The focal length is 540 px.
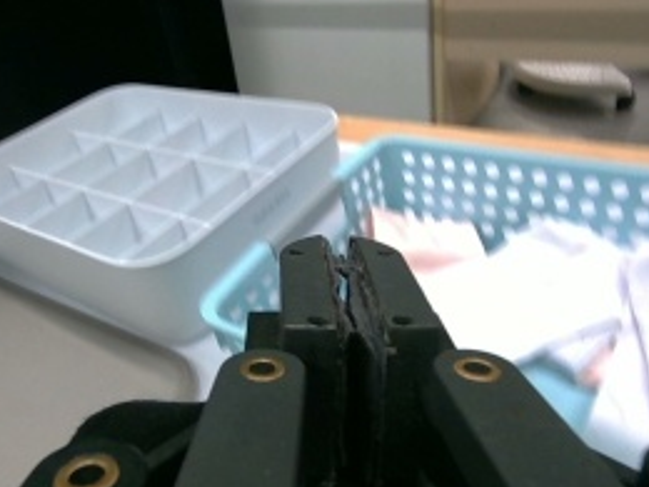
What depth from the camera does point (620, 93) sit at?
178.6cm

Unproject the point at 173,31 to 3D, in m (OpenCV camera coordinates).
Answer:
(-0.453, -0.634, 1.593)

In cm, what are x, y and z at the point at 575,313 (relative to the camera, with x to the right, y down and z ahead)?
(14.1, 4.0, 31.6)

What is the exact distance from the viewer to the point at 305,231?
1.467 ft

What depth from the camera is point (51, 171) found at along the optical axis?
554 mm

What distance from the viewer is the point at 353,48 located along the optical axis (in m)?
1.647

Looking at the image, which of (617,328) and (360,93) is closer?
(617,328)

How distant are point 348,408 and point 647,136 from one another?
1.865 metres

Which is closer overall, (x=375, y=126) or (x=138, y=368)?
(x=138, y=368)

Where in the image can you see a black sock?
(138, 430)

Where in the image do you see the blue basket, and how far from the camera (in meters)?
(537, 178), 0.353 meters

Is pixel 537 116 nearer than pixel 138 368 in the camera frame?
No

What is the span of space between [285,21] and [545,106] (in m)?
0.924

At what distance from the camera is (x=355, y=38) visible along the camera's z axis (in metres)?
1.626

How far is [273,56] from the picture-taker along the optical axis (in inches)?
70.73

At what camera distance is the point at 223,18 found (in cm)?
151.9

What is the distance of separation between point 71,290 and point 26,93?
117.5cm

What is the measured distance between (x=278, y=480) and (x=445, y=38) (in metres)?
1.637

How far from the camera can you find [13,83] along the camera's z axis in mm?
1308
